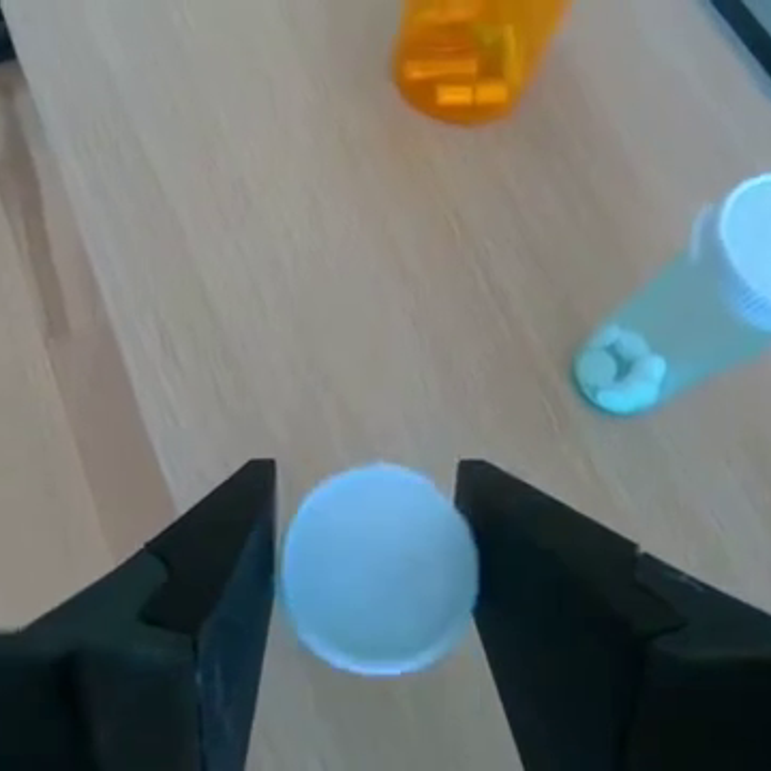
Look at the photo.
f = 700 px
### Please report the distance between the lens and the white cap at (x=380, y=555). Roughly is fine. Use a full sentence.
The camera is separated from the white cap at (x=380, y=555) by 9 cm.

